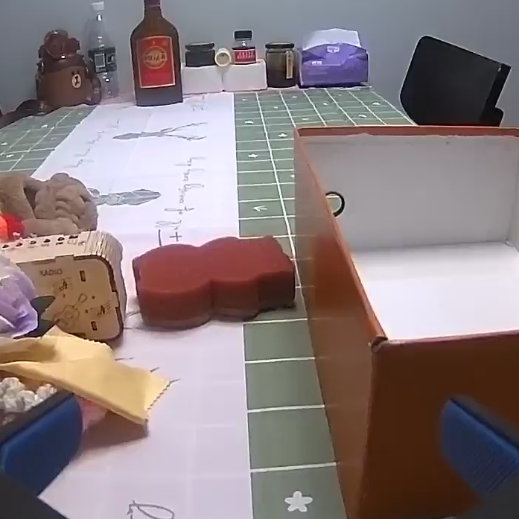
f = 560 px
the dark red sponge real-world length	11.6 centimeters
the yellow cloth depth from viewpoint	30.4 centimeters
